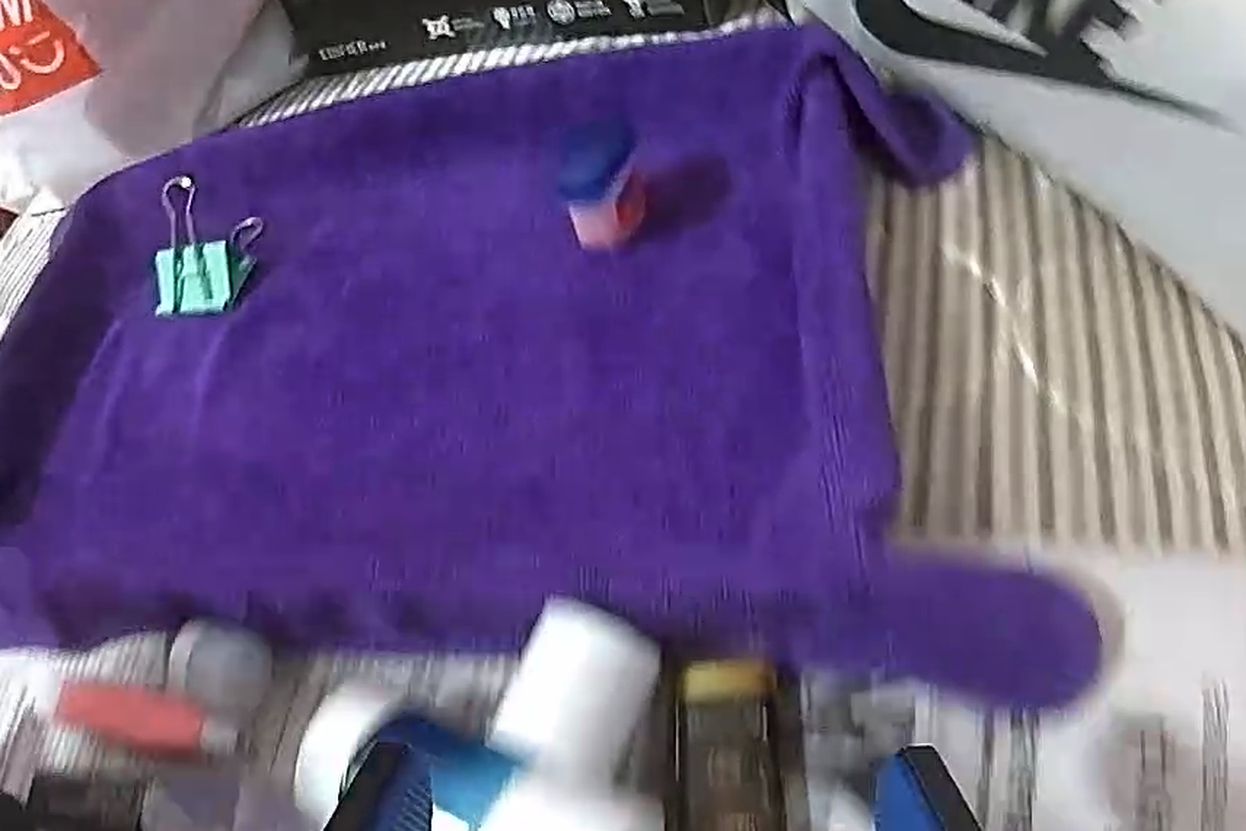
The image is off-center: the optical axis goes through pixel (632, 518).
Suppose the camera sits at the origin with axes x right, y down, z forward. Where, in centimeters, is the white cylinder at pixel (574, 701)? [-1.7, 3.4, 18.1]
